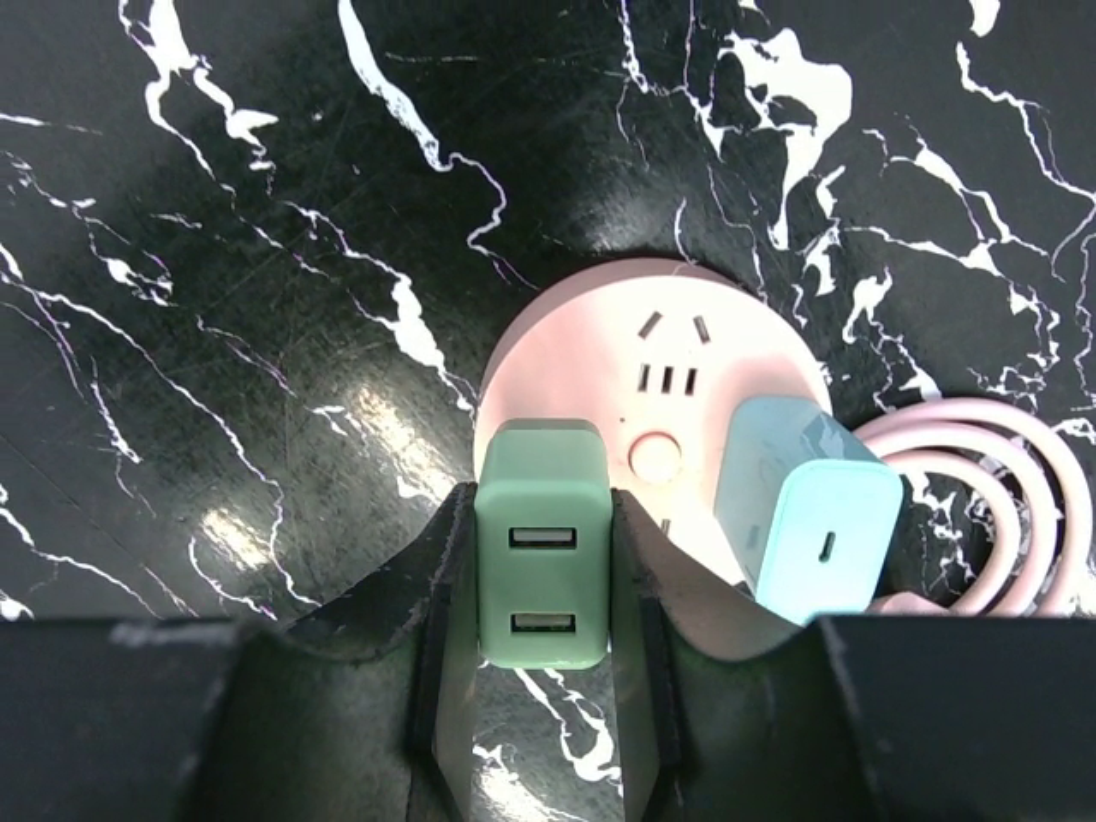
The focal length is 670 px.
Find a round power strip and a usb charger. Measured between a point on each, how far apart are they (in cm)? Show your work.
Round power strip: pixel (675, 370), depth ≈ 17.8 cm
Usb charger: pixel (545, 574), depth ≈ 12.4 cm
Gap across the image ≈ 5.3 cm
Depth gap = 17.8 - 12.4 = 5.4 cm
Total distance = sqrt(gap across the image^2 + depth gap^2) = sqrt(5.3^2 + 5.4^2) = 7.6 cm
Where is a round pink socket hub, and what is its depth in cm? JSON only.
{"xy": [567, 370], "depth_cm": 17.6}
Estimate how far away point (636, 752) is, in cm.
8.7
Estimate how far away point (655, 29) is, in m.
0.17
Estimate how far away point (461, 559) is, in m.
0.10
